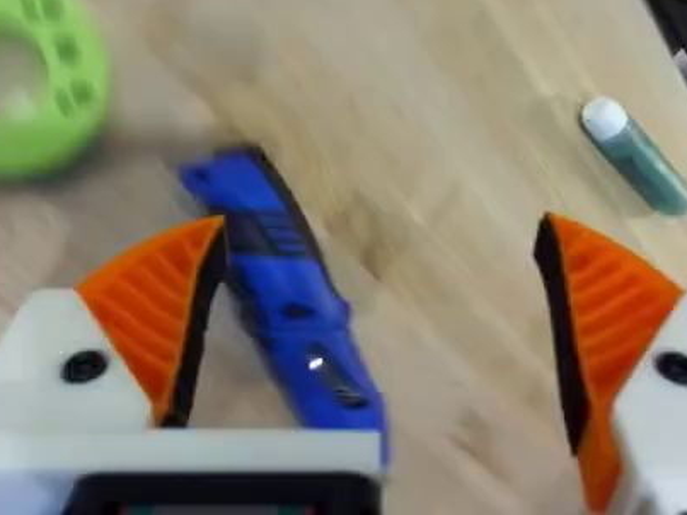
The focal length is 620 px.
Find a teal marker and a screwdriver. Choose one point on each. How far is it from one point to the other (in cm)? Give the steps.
Teal marker: at (636, 157), depth ~ 47.6 cm
Screwdriver: at (283, 302), depth ~ 32.3 cm
Difference in the image plane ~ 26.3 cm
Depth difference = 47.6 - 32.3 = 15.3 cm
Total distance = sqrt(difference in the image plane**2 + depth difference**2) = sqrt(26.3**2 + 15.3**2) = 30.4 cm
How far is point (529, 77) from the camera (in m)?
0.444
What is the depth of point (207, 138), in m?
0.331
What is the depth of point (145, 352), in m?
0.129
